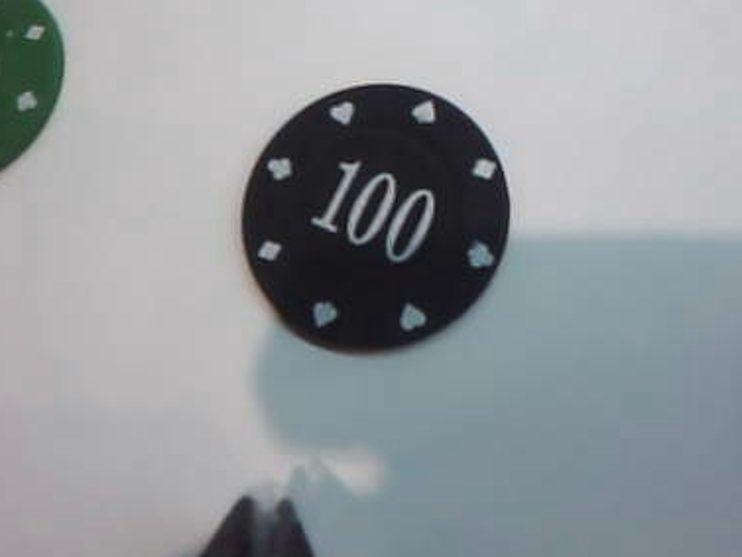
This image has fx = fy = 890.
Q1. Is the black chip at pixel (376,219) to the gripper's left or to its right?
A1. right

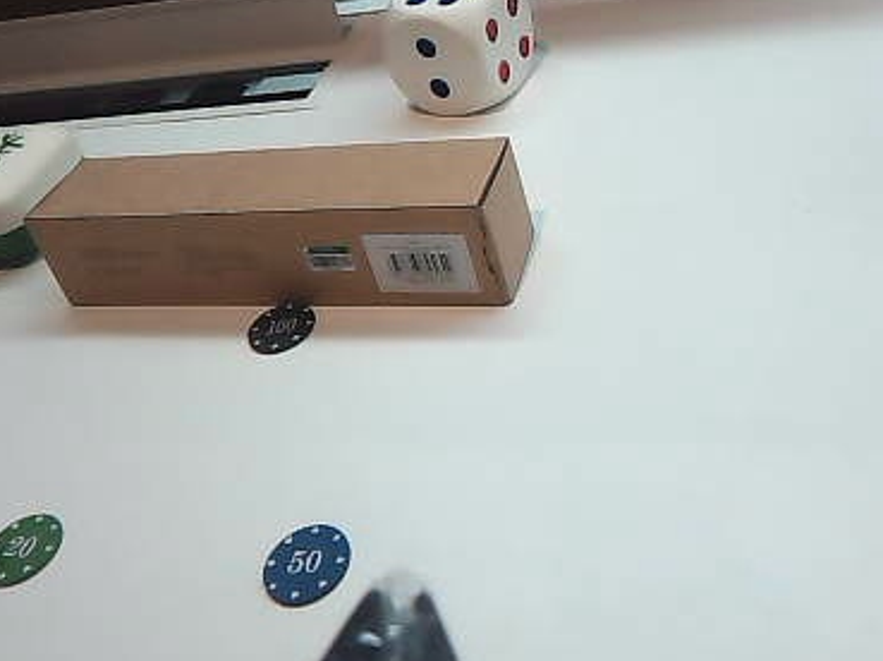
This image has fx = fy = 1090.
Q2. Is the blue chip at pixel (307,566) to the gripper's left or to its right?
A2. left

